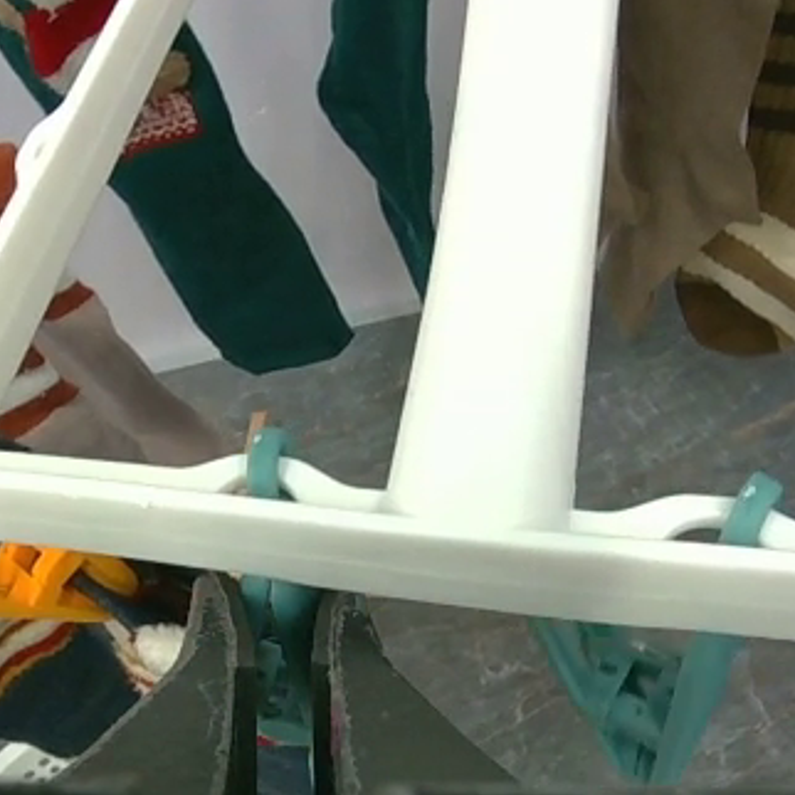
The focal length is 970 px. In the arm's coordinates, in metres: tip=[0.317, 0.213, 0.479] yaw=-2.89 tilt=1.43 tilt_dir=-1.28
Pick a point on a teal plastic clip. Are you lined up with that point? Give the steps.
Teal plastic clip: pixel (262, 470)
Spot straight below the gripper: (293, 605)
Gap right in the picture ≈ 0.004 m
Gap up in the picture ≈ 0.008 m
Picture right, in the arm's axes = (cos(yaw), sin(yaw)) = (cos(-2.89), sin(-2.89)) = (-0.969, -0.249)
Picture up, in the arm's axes = (-sin(yaw), cos(yaw)) = (0.249, -0.969)
Move = gap right * picture right + gap up * picture up = 0.004 * (-0.969, -0.249) + 0.008 * (0.249, -0.969) = (-0.002, -0.009) m
Goal = tip + move = (0.317, 0.213) + (-0.002, -0.009) = (0.315, 0.204) m
Length of the move = sqrt((-0.002)^2 + (-0.009)^2) = 0.009 m
Lined up (within 0.02 m)? 0.009 < 0.02, so yes
